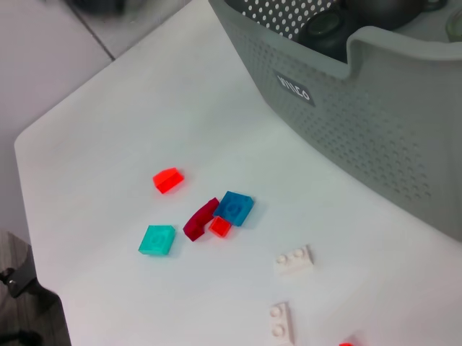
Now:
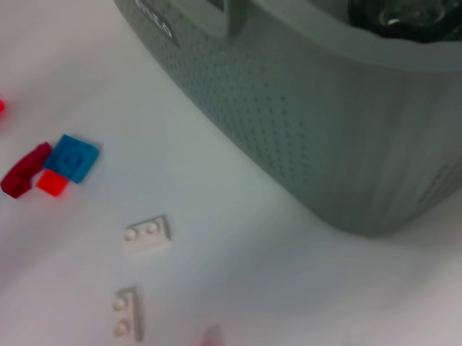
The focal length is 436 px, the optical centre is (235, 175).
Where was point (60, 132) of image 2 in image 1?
[224, 190]
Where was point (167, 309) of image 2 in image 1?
[316, 318]
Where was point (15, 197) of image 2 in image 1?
[193, 240]
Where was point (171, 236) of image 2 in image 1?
[314, 260]
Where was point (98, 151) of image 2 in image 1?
[253, 201]
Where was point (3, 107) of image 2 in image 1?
[182, 178]
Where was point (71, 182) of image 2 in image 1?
[233, 226]
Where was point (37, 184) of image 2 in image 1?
[209, 229]
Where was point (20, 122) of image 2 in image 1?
[194, 187]
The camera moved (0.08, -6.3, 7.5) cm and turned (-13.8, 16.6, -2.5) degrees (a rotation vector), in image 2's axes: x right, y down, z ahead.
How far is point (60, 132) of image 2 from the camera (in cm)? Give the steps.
In image 1: (224, 190)
Lens distortion: small
Without the rotation = (224, 190) rotated by (13.8, -16.6, 2.5) degrees = (92, 77)
Disparity in y = 77 - 132 = -55 px
Pixels from centre = 77 - 175 = -98 px
Depth = (focal length * move down - pixels from centre * move ahead) / disparity = (436 * (-6.3) - (-98) * 7.5) / (-55) = (-2746.8 - (-735)) / (-55) = -2011.8 / (-55) = 36.6 cm
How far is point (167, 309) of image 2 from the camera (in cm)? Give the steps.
In image 1: (316, 318)
Lens distortion: small
Without the rotation = (316, 318) rotated by (13.8, -16.6, 2.5) degrees = (184, 207)
Disparity in y = 207 - 309 = -102 px
Pixels from centre = 207 - 175 = 32 px
Depth = (focal length * move down - pixels from centre * move ahead) / disparity = (436 * (-6.3) - 32 * 7.5) / (-102) = (-2746.8 - 240) / (-102) = -2986.8 / (-102) = 29.3 cm
